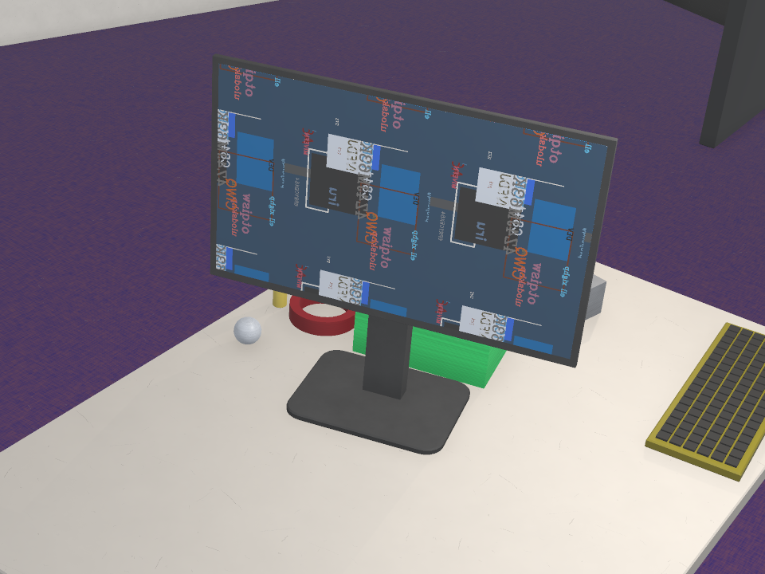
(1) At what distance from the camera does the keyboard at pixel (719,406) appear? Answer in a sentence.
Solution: The depth of the keyboard at pixel (719,406) is 1.85m.
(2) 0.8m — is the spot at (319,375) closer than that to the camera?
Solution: no
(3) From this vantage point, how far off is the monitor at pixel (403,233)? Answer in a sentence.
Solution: The depth at the monitor at pixel (403,233) is 1.68m.
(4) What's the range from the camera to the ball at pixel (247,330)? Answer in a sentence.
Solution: The distance between the camera and the ball at pixel (247,330) comes out to 1.90m.
